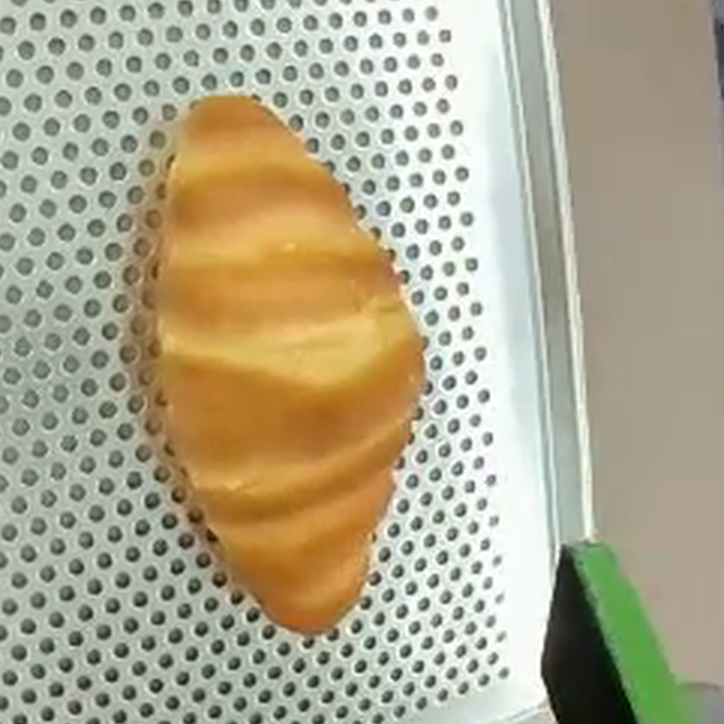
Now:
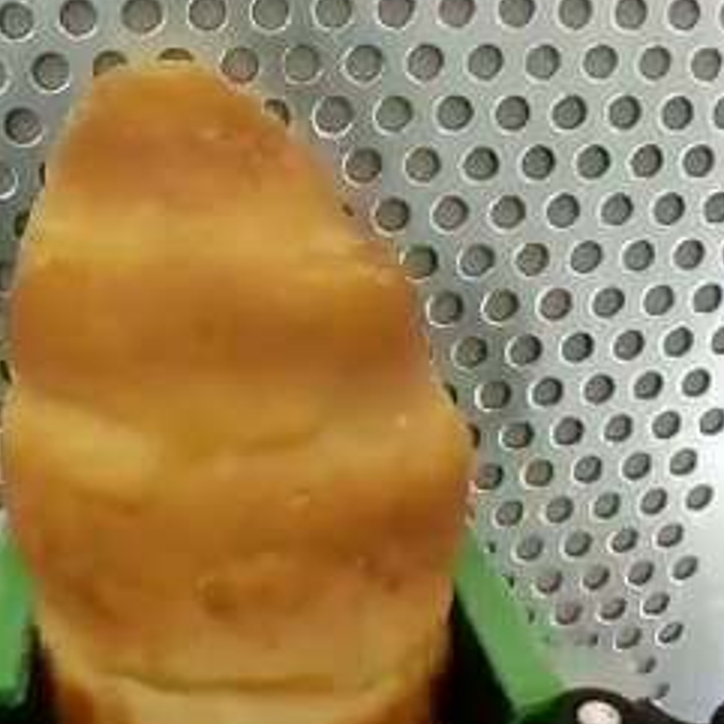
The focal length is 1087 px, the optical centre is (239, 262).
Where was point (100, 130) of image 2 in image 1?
[202, 115]
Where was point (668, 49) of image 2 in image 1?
[409, 82]
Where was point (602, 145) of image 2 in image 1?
[387, 131]
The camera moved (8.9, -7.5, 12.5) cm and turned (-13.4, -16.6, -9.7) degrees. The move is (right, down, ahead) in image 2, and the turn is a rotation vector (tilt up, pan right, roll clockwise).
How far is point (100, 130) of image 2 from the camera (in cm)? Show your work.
Same point in image 1: (202, 115)
Lens distortion: small
With the camera's turn undone = (202, 115) rotated by (13.4, 16.6, 9.7) degrees = (583, -145)
Disparity in x = 583 − 100 = 483 px
Pixels from centre = 583 − 239 = 344 px
Depth = (focal length × move right − pixels from centre × move ahead) ÷ disparity = (1087 × 8.9 − 344 × 12.5) ÷ 483 = (9674.3 − 4300) ÷ 483 = 5374.3 ÷ 483 = 11.1 cm
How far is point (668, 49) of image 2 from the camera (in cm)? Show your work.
Same point in image 1: (409, 82)
Lens distortion: too large to triangulate
Depth ≈ 13.9 cm
